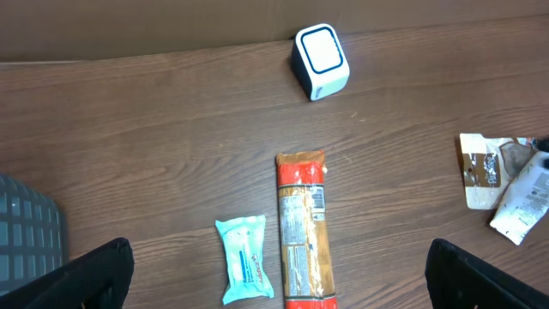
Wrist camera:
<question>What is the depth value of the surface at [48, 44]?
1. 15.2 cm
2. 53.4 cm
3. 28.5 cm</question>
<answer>2. 53.4 cm</answer>
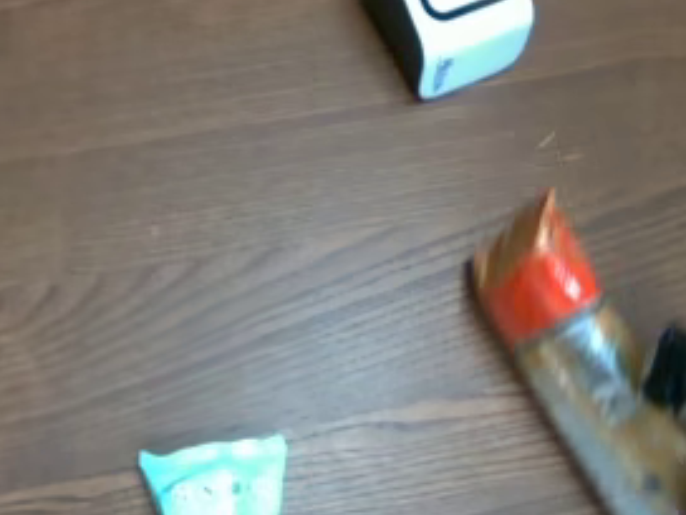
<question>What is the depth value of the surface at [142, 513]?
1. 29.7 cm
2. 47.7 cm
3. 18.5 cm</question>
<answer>2. 47.7 cm</answer>
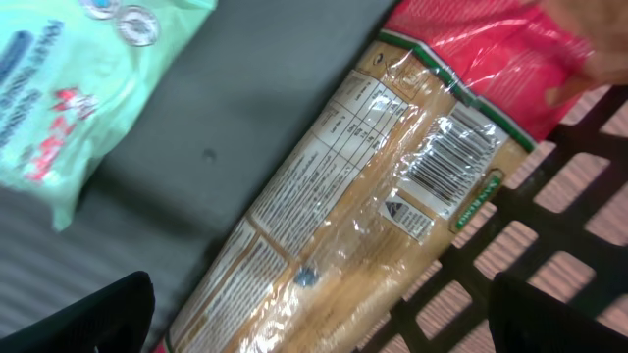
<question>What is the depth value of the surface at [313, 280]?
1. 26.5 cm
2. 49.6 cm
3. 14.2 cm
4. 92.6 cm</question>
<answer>3. 14.2 cm</answer>
